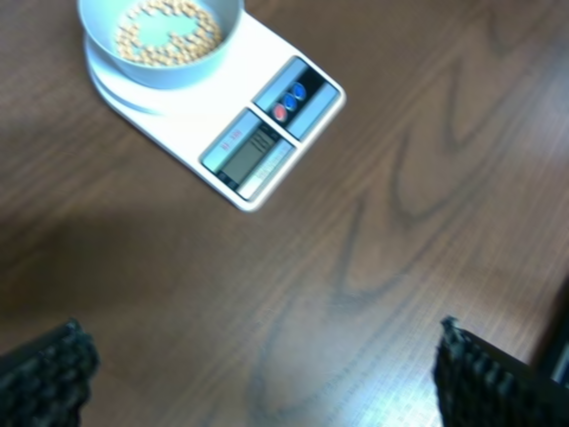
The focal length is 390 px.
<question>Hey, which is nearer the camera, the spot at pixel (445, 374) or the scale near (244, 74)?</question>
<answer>the spot at pixel (445, 374)</answer>
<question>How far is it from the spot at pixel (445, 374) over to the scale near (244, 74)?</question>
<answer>30.6 cm</answer>
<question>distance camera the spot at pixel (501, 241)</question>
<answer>36.7 cm</answer>
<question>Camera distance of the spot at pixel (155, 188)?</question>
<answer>32.8 cm</answer>
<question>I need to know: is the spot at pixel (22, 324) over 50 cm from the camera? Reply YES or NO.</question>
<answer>NO</answer>
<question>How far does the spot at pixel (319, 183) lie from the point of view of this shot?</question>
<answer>35.3 cm</answer>
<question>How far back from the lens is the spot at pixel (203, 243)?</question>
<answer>32.1 cm</answer>
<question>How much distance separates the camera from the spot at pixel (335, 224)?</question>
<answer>34.5 cm</answer>
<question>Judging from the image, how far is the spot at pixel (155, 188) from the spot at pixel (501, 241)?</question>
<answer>32.1 cm</answer>
